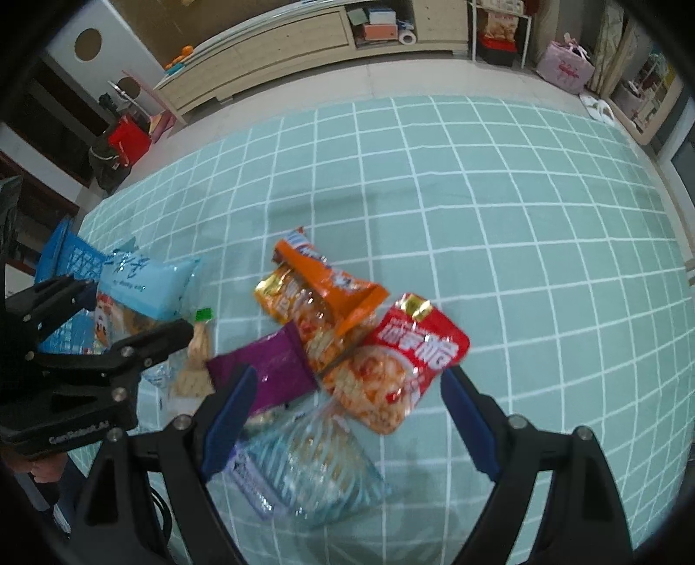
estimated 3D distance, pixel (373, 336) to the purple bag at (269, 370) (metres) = 0.076
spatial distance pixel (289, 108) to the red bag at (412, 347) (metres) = 1.163
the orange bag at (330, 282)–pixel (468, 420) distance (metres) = 0.110
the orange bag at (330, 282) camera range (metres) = 0.161
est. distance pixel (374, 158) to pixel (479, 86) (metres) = 1.046
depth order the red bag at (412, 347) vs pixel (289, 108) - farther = pixel (289, 108)
